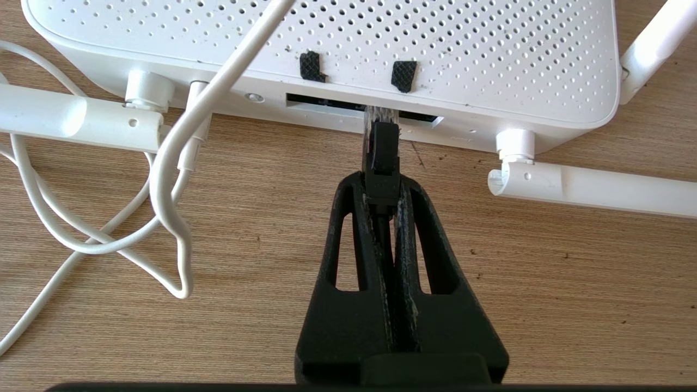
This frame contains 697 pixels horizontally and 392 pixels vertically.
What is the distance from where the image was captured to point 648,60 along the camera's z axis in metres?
0.14

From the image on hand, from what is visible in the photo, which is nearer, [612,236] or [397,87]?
[397,87]

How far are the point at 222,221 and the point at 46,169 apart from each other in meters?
0.07

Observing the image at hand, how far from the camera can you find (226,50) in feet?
0.38

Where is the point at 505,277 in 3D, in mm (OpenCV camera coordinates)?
(69, 34, 157)

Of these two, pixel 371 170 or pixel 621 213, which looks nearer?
pixel 371 170

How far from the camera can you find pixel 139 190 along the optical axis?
140 millimetres

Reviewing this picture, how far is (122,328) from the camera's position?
5.12 inches

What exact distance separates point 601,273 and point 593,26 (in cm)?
10.8

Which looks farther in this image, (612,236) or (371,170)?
(612,236)

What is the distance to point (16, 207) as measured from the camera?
13.2 cm

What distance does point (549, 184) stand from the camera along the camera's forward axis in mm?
136

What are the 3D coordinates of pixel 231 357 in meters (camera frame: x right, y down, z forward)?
(-0.045, 0.059, 0.133)

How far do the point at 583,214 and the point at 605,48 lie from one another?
74mm

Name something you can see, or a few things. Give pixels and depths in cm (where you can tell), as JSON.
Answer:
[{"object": "router", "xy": [337, 48], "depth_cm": 12.0}, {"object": "ethernet cable", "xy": [383, 155]}]

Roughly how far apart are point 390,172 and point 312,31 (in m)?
0.06

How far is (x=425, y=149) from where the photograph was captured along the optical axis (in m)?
0.16

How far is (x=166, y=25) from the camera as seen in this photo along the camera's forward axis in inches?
4.44
